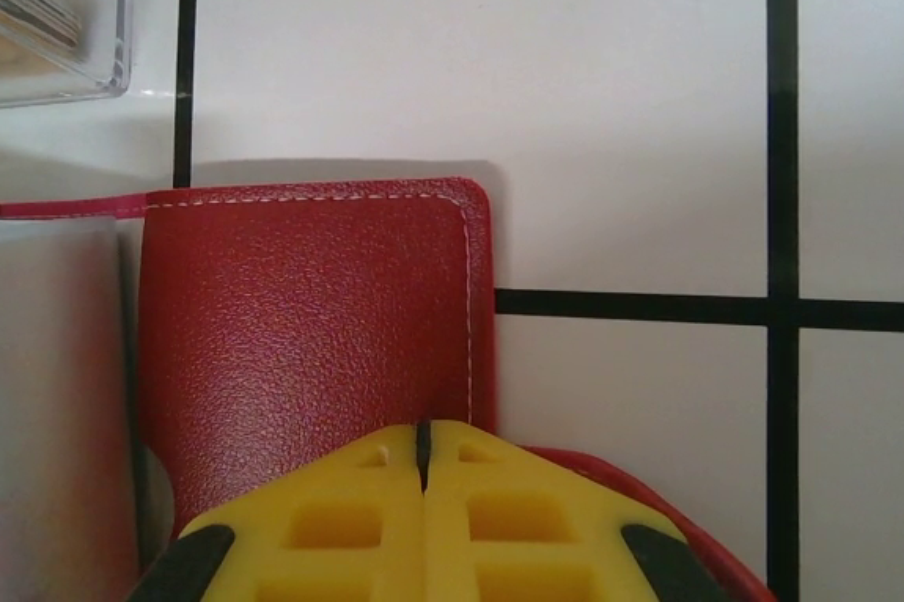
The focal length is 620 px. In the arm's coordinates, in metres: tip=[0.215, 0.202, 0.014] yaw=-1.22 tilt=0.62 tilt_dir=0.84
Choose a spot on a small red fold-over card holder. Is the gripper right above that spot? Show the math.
Small red fold-over card holder: at (310, 337)
Going straight down, the gripper lands at: (437, 449)
Offset right in the image ≈ -0.019 m
Offset up in the image ≈ 0.018 m
Image right, in the arm's axes = (cos(yaw), sin(yaw)) = (cos(-1.22), sin(-1.22)) = (0.344, -0.939)
Image up, in the arm's axes = (-sin(yaw), cos(yaw)) = (0.939, 0.344)
Move = offset right × image right + offset up × image up = -0.019 × (0.344, -0.939) + 0.018 × (0.939, 0.344) = (0.010, 0.024) m
Target = tip + move = (0.215, 0.202) + (0.010, 0.024) = (0.225, 0.226) m
Length of the move = √(0.010² + 0.024²) = 0.026 m
Lined up (within 0.02 m)? 0.026 ≥ 0.02, so no
